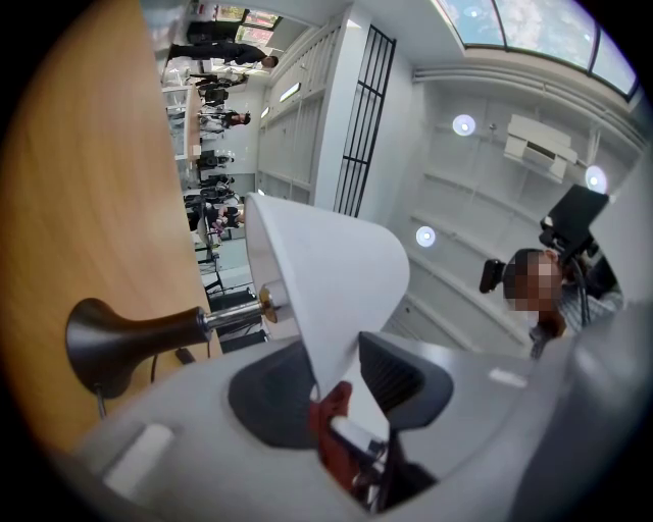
<question>How far off is the spot at (259, 170) from whoever took this picture? A rough figure will do. Write numbers in words.</question>
<answer>eighteen feet</answer>
<question>How far off is the spot at (271, 145) from whoever took this picture? A rough figure will do. Write numbers in words.</question>
<answer>fourteen feet</answer>
<question>How far off is the spot at (232, 336) from whoever took this picture? A rough figure will do. Write numbers in words.</question>
<answer>six feet</answer>
<question>How far off is the spot at (283, 129) from whoever took this picture? A rough figure will do. Write numbers in words.</question>
<answer>twelve feet</answer>
<question>How far off is the spot at (454, 148) from whoever took this picture? A rough figure will do. Write numbers in words.</question>
<answer>ten feet</answer>
<question>How far off is the spot at (461, 282) from whoever took this picture? A rough figure will do. Write numbers in words.</question>
<answer>thirteen feet</answer>
